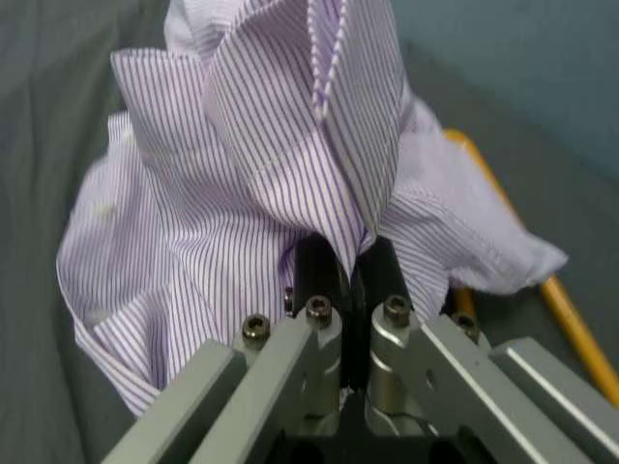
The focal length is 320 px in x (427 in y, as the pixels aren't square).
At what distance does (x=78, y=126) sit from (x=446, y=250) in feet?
1.179

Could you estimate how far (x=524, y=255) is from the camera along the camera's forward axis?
19.3 cm

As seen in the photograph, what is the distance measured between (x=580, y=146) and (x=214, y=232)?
0.441 m

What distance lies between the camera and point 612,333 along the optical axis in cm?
26.2

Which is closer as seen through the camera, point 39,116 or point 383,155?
point 383,155

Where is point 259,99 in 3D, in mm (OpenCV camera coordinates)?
(-18, -38, 119)

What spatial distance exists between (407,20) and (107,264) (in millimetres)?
442

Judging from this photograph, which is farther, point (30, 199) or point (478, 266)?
point (30, 199)

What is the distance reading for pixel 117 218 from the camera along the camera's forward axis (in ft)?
0.661

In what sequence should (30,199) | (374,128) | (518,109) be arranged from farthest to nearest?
1. (518,109)
2. (30,199)
3. (374,128)

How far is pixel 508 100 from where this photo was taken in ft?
1.325

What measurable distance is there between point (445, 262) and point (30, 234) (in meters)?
0.328

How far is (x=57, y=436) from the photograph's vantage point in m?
0.201

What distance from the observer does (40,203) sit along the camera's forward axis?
27.9 cm

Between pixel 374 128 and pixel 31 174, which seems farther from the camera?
pixel 31 174

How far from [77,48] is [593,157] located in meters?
0.628

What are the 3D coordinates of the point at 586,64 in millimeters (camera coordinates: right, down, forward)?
(306, -139, 338)

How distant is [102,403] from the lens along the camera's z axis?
21.4 cm

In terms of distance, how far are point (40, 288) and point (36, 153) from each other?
0.121 m

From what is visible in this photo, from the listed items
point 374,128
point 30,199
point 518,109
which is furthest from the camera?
point 518,109

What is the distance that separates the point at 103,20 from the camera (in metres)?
0.405

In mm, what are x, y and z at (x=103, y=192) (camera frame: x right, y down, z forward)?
(-139, -21, 213)

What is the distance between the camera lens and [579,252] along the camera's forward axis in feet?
0.968
